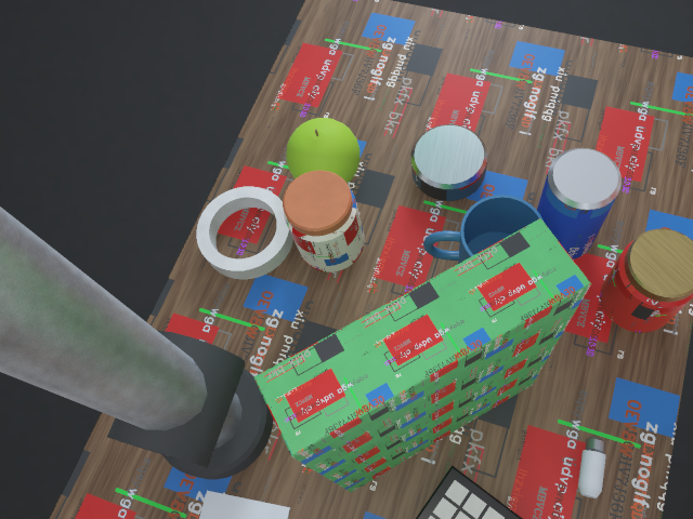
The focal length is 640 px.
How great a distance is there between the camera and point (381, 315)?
0.392m

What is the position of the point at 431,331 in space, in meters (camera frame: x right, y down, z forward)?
(0.051, 0.043, 0.383)

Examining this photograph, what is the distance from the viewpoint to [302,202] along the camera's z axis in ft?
2.063

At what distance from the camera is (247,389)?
0.629 metres

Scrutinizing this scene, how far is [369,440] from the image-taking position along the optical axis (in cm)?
44.2

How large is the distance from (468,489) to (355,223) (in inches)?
10.81

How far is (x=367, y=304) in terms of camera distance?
686 mm

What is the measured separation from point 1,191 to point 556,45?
1537 millimetres

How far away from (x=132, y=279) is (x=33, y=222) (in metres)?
0.341

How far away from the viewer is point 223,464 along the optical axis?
1.980 feet

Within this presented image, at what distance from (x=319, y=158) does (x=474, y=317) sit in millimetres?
350

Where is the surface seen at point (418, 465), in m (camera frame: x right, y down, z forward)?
(0.069, 0.197, 0.613)

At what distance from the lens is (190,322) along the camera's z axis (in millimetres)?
704

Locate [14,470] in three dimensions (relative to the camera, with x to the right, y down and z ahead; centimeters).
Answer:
(-72.8, 46.5, 145.5)

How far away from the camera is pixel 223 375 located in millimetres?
537

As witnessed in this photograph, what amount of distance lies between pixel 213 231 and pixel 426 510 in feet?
1.228

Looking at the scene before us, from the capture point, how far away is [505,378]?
51.4 centimetres

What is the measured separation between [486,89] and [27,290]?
0.619m
